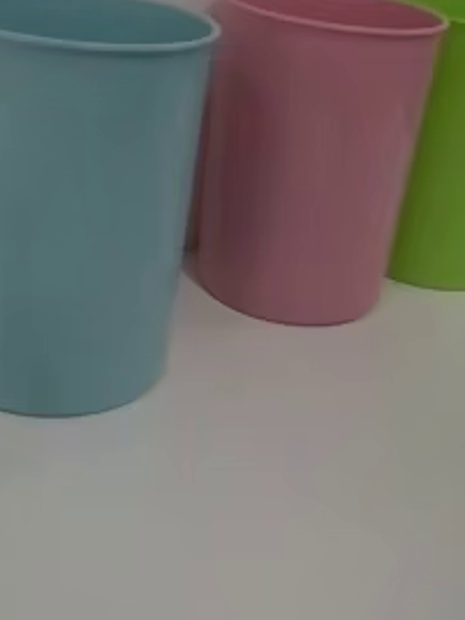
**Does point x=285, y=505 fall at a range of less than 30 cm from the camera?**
no

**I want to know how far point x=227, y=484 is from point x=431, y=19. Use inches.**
14.9

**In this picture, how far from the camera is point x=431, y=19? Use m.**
0.659

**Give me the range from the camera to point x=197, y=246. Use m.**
0.740

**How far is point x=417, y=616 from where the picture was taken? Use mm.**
423

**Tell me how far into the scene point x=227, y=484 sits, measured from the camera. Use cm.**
49.8

